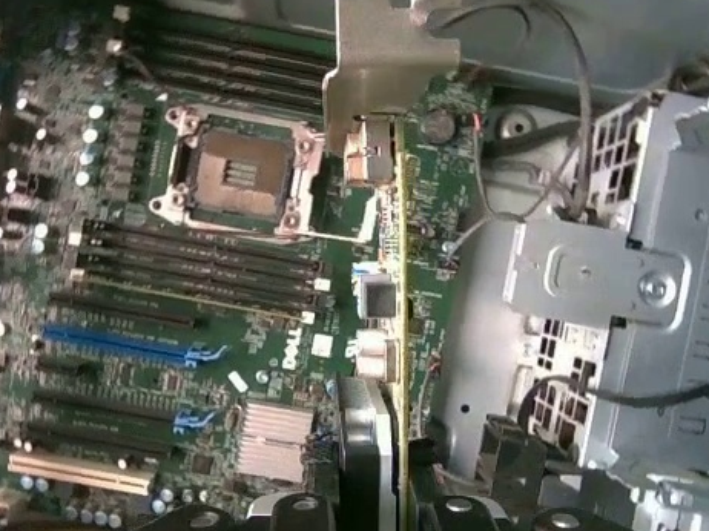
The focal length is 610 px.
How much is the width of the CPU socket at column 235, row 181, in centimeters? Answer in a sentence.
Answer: Measured across, the CPU socket at column 235, row 181 comes to 8.7cm.
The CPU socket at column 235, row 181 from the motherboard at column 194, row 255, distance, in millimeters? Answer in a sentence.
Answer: The segment joining the CPU socket at column 235, row 181 and the motherboard at column 194, row 255 has a length of 52mm.
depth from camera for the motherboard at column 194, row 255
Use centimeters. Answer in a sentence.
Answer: The estimated depth of the motherboard at column 194, row 255 from the camera is 37.1cm.
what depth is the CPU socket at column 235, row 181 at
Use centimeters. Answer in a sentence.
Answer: The estimated depth of the CPU socket at column 235, row 181 from the camera is 37.0cm.
